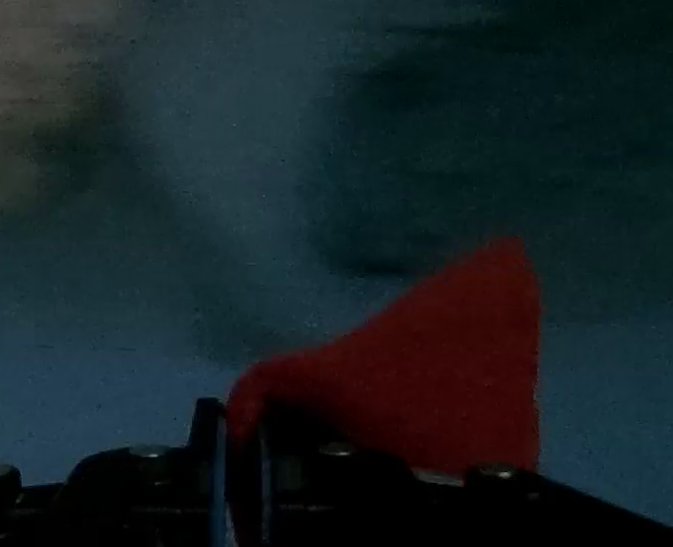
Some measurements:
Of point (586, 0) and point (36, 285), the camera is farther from point (36, 285).
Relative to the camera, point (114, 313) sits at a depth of 635 millimetres.
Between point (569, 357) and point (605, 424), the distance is 48 millimetres.
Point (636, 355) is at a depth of 325 millimetres.
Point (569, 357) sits 344 millimetres from the camera.
